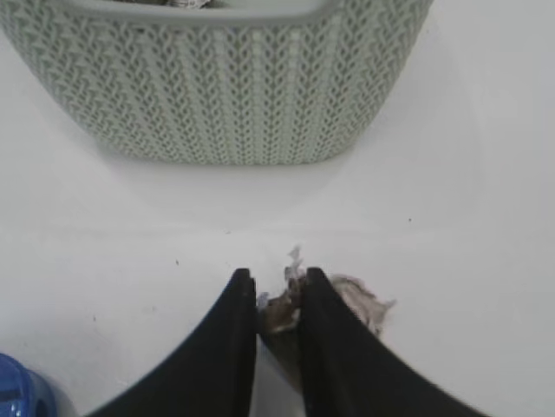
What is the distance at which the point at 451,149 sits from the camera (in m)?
0.191

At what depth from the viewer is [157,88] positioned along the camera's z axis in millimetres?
137

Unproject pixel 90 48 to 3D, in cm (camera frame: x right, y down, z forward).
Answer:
(-5.5, -4.2, 12.4)

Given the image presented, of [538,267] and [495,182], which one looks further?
[495,182]

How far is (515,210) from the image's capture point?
0.558 ft

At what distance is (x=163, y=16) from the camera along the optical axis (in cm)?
11.3

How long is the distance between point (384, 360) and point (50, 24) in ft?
0.391

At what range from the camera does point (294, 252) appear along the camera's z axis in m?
0.157

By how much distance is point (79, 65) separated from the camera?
0.131 metres

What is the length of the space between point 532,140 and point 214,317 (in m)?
0.173

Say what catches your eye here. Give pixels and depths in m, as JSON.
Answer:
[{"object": "grey-green basket", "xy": [218, 96], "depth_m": 0.139}]

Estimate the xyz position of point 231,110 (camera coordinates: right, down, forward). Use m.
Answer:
(-0.016, -0.028, 0.144)

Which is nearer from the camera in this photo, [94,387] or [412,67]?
[94,387]

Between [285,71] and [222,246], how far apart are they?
0.067 metres

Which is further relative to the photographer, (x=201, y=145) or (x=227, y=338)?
(x=201, y=145)

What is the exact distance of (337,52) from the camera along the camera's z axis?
12.5 cm

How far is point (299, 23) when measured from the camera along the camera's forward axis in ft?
0.375

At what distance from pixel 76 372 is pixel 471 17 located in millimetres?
272
